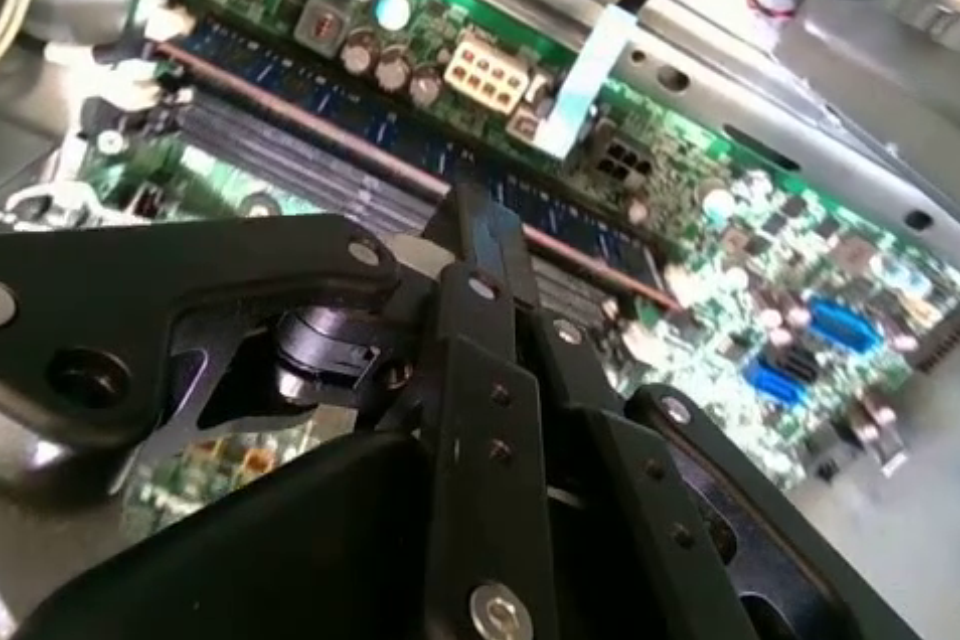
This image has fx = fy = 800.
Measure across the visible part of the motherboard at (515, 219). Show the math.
True size ≈ 23.8 cm
Endpoints: (134, 12), (894, 425)
Size in the image = √((894 − 134)² + (425 − 12)²) = 865 px
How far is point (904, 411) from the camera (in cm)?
24.0
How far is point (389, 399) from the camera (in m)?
0.113
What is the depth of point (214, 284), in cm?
9.0
